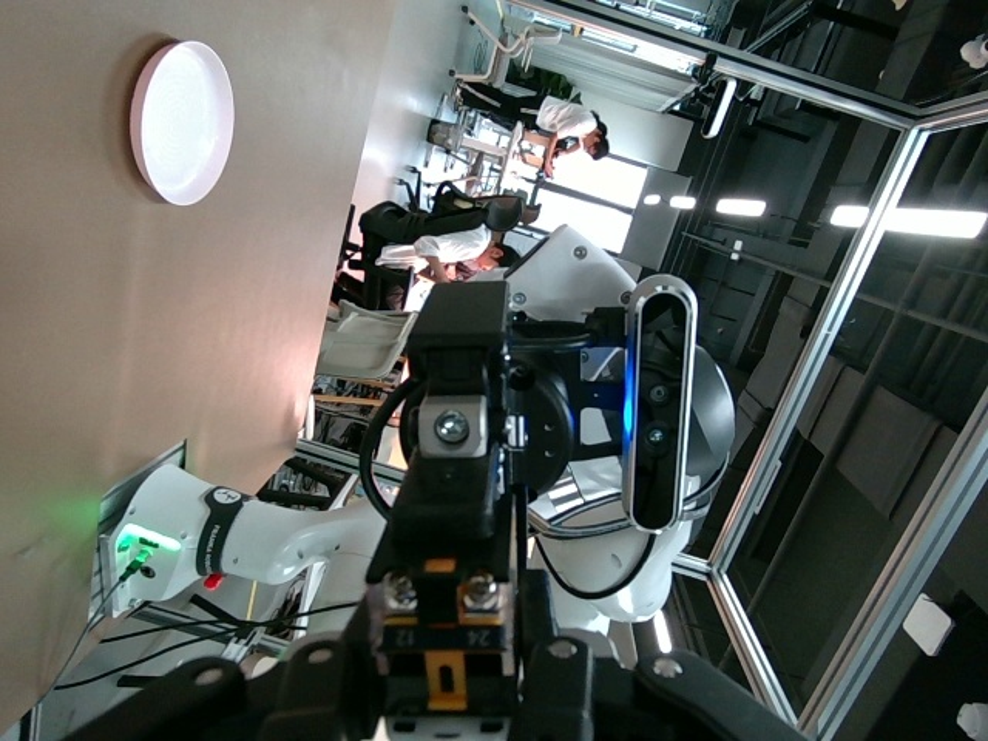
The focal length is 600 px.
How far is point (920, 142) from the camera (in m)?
1.16
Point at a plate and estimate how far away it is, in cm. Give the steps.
Position in the image: (182, 96)
Edge pixels: (182, 42), (182, 204)
Apparent size = 204 - 42 = 162 px
Physical size ≈ 17.6 cm
Distance from the camera = focal length · physical size / apparent size = 600 · 17.6 / 162 = 65.2 cm
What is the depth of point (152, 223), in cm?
68.9
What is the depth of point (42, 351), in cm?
58.2
